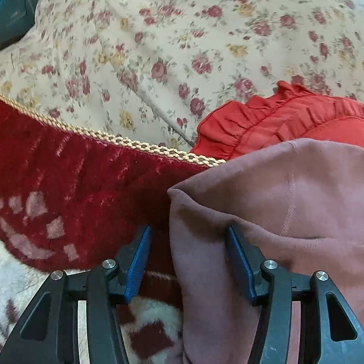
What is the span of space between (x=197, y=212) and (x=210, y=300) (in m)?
0.056

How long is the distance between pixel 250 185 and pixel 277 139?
5.7cm

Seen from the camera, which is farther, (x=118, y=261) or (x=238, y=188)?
(x=238, y=188)

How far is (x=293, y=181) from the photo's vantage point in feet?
0.350

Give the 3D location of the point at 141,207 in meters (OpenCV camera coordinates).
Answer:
(-0.030, 0.019, 0.133)

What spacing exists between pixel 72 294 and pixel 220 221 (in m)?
0.092

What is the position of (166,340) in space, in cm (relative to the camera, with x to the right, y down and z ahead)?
(-1.3, 11.4, 9.5)

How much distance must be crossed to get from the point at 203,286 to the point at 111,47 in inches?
11.70

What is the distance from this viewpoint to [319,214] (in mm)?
96

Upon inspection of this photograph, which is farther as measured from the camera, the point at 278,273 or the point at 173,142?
the point at 173,142

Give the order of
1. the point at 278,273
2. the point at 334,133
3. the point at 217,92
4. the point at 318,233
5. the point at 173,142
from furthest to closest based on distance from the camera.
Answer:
the point at 173,142, the point at 217,92, the point at 334,133, the point at 318,233, the point at 278,273

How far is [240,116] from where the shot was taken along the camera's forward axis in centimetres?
16.5

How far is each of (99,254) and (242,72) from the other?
0.246 meters

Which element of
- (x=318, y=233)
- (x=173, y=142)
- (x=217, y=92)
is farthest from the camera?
(x=173, y=142)

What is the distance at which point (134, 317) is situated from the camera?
10.1 cm

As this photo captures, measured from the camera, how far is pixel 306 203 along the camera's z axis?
0.330 feet

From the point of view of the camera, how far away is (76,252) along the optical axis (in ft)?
0.398

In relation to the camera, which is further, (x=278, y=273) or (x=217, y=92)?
(x=217, y=92)

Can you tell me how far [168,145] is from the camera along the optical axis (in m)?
0.231

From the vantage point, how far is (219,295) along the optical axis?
0.304 ft

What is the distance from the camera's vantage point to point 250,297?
62 millimetres

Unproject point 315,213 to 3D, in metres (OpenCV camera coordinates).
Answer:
(0.088, 0.021, 0.097)

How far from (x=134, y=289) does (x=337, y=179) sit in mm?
143
